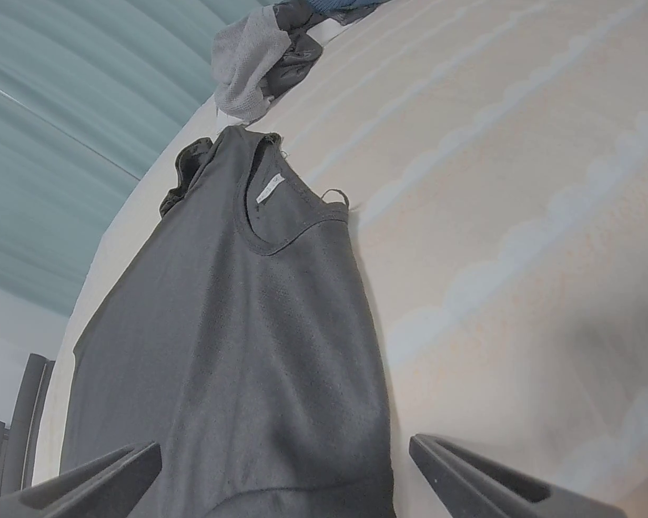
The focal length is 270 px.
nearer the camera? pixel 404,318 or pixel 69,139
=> pixel 404,318
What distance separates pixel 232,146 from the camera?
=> 35.1cm
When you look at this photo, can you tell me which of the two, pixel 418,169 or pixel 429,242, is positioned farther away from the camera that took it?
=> pixel 418,169
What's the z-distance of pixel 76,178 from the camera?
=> 124.5cm
